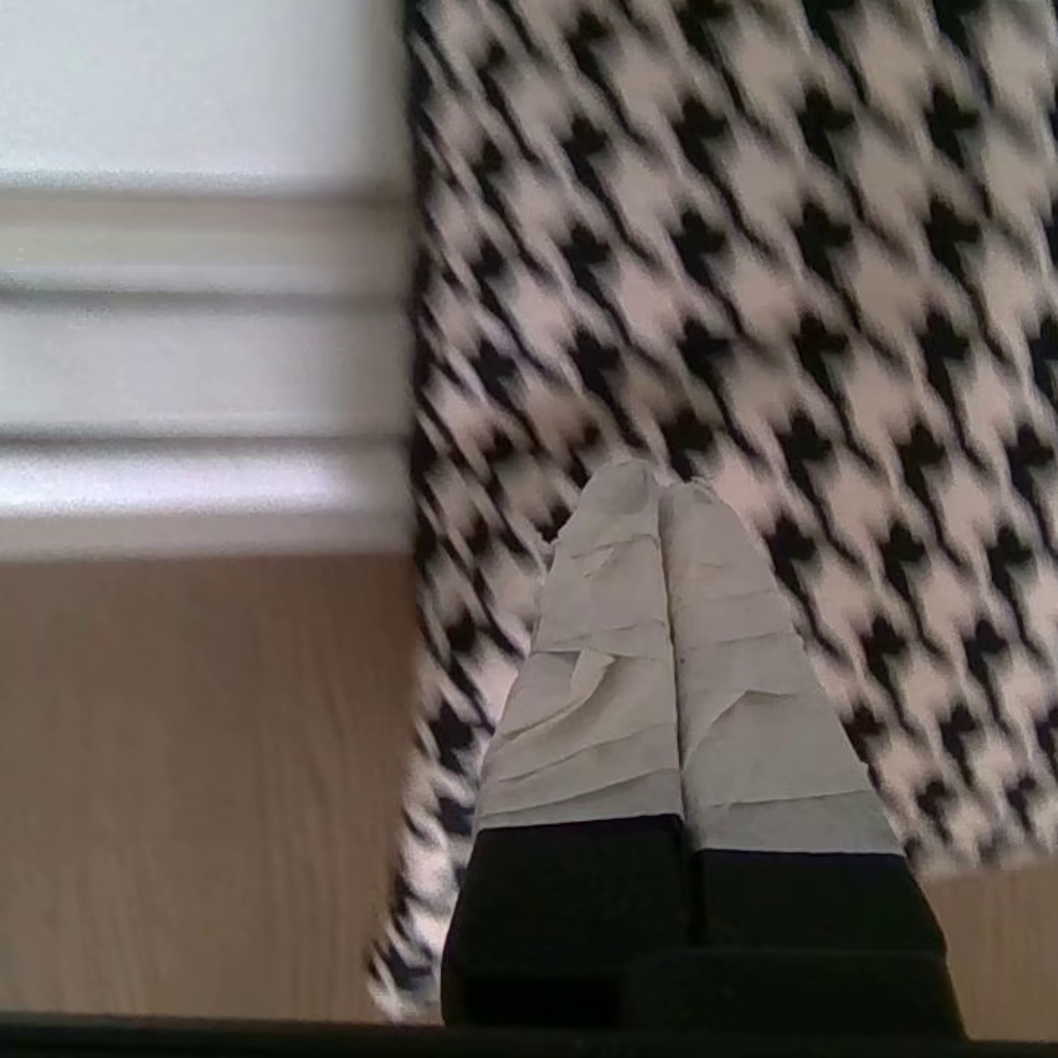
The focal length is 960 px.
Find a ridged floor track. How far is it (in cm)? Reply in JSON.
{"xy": [59, 369], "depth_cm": 26.7}
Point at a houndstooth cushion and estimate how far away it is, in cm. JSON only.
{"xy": [1013, 369], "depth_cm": 18.9}
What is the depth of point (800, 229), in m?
0.182
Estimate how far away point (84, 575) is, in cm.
32.4
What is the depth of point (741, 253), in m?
0.183
